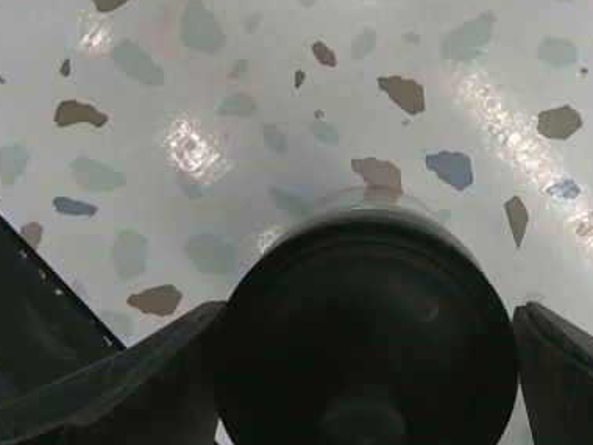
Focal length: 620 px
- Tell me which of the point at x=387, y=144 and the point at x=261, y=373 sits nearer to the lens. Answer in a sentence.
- That would be the point at x=261, y=373.
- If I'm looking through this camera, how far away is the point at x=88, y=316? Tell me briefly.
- 243 mm.
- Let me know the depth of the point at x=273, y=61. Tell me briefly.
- 225 mm from the camera.
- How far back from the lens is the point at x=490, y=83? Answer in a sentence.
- It's about 215 mm away.
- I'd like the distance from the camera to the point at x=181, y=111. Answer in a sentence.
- That's 232 mm.
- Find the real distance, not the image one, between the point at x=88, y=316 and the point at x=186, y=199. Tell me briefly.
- Somewhere around 59 mm.
